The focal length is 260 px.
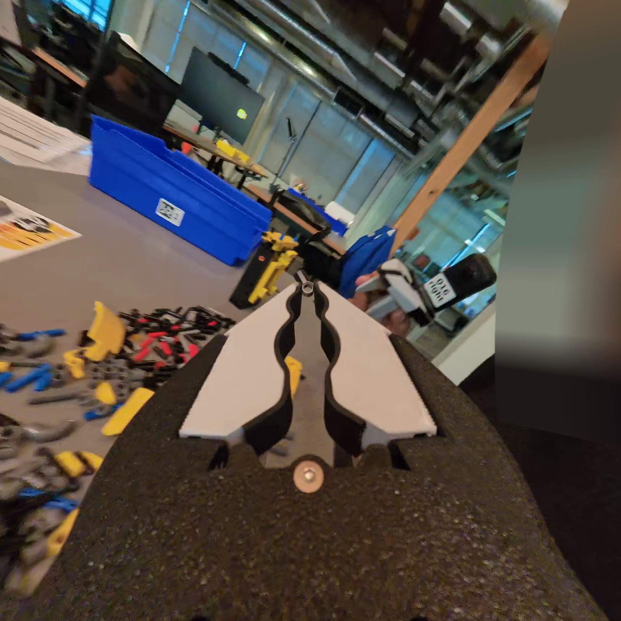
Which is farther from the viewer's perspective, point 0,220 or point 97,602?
point 0,220

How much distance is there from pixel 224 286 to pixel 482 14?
2.935 metres

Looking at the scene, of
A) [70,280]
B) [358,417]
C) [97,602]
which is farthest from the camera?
[70,280]

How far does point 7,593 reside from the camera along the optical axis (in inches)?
3.98

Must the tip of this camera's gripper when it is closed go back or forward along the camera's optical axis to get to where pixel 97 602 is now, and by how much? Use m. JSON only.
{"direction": "back", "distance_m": 0.115}

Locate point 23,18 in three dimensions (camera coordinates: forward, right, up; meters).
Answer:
(0.279, -0.308, 0.313)

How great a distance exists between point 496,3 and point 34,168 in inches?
114.08

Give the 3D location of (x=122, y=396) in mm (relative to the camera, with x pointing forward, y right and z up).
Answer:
(187, -135, -62)

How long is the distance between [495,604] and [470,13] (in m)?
3.378

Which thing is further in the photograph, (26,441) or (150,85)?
(150,85)

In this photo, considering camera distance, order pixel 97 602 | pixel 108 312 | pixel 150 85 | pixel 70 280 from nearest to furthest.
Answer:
pixel 97 602
pixel 108 312
pixel 70 280
pixel 150 85

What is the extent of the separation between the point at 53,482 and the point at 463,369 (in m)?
3.365

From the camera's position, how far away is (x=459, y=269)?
0.337 m

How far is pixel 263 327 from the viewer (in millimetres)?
99

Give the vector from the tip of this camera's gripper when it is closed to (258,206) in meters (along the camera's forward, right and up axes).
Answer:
(0.477, -0.125, 0.236)

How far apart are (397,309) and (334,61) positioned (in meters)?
5.514

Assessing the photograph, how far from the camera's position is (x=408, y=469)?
5.7 cm

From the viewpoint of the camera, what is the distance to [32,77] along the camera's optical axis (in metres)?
1.538

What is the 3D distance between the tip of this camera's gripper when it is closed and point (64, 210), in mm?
382

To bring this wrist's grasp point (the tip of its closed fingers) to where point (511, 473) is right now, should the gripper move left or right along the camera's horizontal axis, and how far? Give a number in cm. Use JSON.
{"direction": "right", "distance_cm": 4.4}

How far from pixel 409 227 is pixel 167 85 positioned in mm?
2275

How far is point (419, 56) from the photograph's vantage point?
3416 millimetres

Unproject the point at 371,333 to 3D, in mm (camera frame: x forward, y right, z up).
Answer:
(97, 22, -8)

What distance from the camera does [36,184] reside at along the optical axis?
1.143 ft

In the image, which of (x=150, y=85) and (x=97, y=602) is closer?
(x=97, y=602)

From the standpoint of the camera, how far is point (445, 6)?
203.3 cm

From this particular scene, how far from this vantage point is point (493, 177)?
3.583 meters
